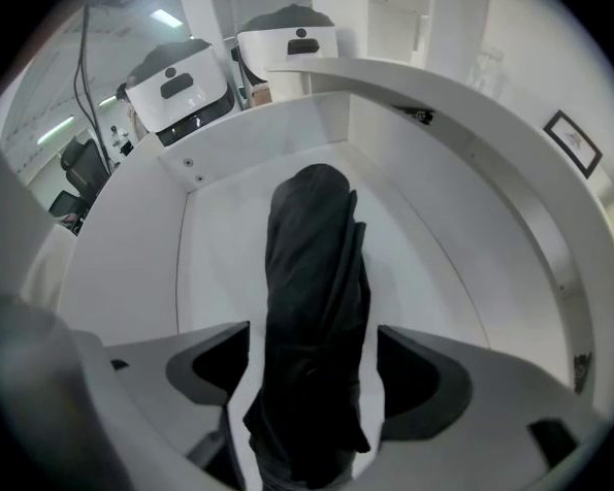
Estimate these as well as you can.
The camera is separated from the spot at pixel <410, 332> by 7.8 centimeters.
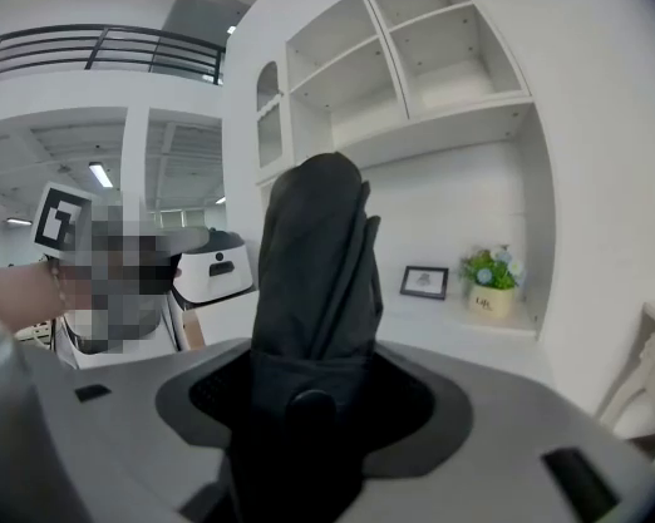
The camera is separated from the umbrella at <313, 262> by 9.0 centimeters.
